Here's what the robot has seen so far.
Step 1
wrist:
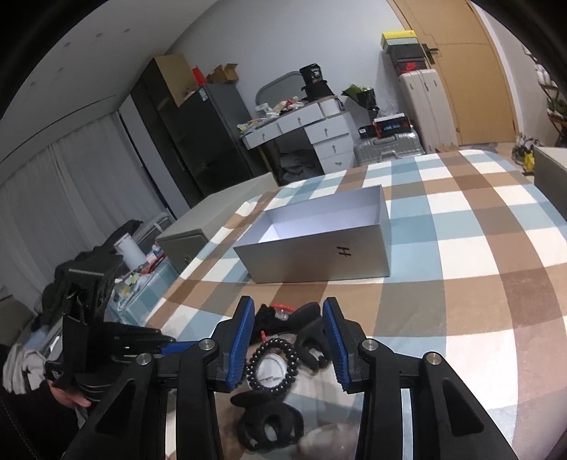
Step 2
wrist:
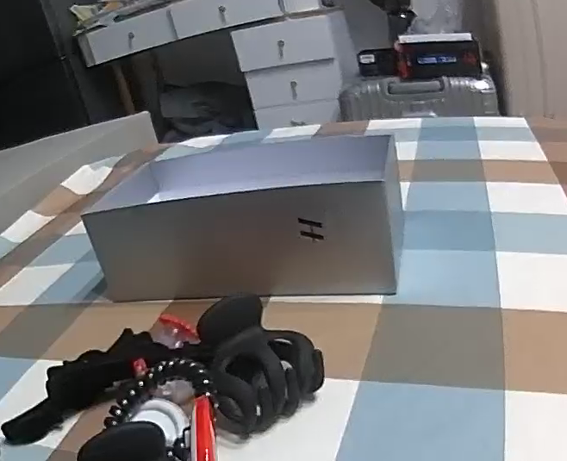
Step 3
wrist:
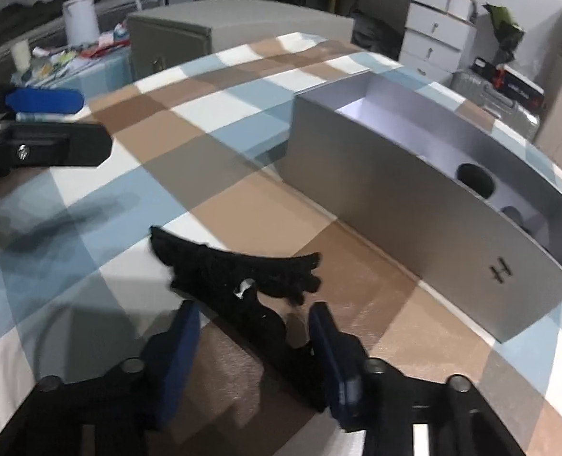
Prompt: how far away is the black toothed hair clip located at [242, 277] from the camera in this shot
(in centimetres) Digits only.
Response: 13.9

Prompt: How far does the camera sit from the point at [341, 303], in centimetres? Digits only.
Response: 14.2

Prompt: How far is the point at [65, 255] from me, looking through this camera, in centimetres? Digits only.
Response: 13.8

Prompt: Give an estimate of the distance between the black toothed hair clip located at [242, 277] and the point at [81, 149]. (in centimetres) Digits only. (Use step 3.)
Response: 9.3

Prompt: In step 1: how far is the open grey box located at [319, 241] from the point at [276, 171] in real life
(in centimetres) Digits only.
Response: 208.6

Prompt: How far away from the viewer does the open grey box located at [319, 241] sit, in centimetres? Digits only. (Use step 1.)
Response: 21.4

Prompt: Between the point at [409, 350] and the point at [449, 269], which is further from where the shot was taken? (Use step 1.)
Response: point at [449, 269]

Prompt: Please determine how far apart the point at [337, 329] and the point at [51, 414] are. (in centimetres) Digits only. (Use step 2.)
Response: 14.7

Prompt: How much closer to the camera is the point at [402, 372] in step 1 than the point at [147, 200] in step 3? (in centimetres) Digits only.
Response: 11.3

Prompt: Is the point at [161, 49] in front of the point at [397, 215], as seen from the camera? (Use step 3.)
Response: no

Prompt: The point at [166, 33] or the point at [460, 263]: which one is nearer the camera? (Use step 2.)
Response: point at [460, 263]

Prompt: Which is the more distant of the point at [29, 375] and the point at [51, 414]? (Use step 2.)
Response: point at [29, 375]

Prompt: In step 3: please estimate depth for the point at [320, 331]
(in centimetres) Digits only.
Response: 9.9

